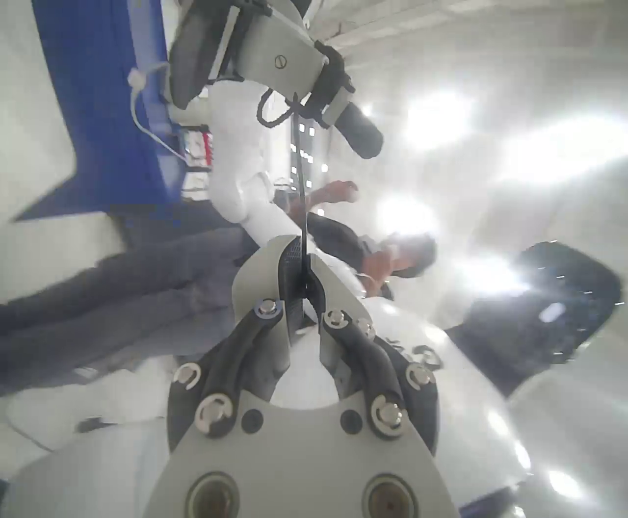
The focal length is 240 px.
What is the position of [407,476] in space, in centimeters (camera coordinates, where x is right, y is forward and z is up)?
(2.3, 4.9, -4.8)

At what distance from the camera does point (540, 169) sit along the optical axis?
10.480 ft

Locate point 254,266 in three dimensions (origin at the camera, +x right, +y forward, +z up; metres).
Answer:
(-0.024, 0.110, -0.003)

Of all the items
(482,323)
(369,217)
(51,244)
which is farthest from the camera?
(369,217)

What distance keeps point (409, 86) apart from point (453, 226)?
9.857 ft

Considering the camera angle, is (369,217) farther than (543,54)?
Yes

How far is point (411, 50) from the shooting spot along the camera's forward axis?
444.6 cm

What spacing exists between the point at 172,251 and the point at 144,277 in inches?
4.61

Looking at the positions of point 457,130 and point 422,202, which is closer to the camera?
point 457,130

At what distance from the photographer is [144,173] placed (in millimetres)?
576

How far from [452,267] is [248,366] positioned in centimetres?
534.2

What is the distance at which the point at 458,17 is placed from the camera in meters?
3.61

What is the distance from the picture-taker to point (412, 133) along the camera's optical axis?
15.571 ft

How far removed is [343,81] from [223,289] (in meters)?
0.66

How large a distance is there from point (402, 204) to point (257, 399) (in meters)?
5.78

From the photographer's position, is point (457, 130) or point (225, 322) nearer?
point (225, 322)

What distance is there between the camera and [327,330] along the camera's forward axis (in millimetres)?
86

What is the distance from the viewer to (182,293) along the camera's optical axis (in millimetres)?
708

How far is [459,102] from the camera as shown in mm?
3905

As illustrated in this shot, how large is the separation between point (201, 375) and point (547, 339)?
442 mm

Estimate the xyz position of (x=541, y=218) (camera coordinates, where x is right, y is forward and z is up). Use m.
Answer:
(3.523, 3.283, 0.608)

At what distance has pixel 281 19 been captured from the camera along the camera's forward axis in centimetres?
13.5

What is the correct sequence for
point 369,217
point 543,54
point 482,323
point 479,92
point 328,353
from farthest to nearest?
point 369,217 > point 479,92 > point 543,54 > point 482,323 > point 328,353
